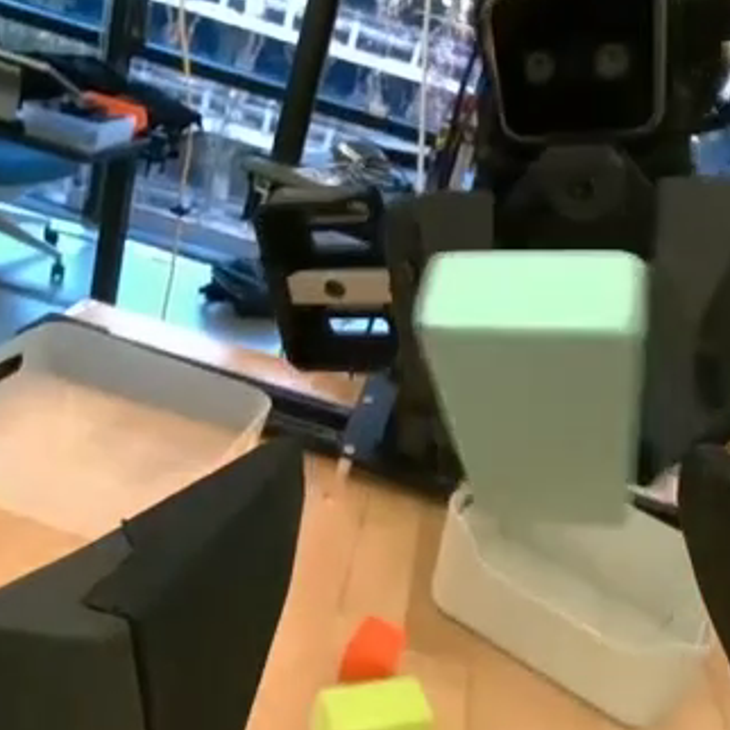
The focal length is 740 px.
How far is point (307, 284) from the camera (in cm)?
22.2
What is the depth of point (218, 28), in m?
3.227
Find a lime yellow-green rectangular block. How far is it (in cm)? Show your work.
Pixel: (370, 715)
Opposite edges: (313, 712), (431, 712)
Size in the image = 431 - 313 = 118 px
True size: about 6.7 cm
Distance = focal length * true size / size in the image = 740 * 6.7 / 118 = 42.0 cm
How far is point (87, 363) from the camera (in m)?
0.649
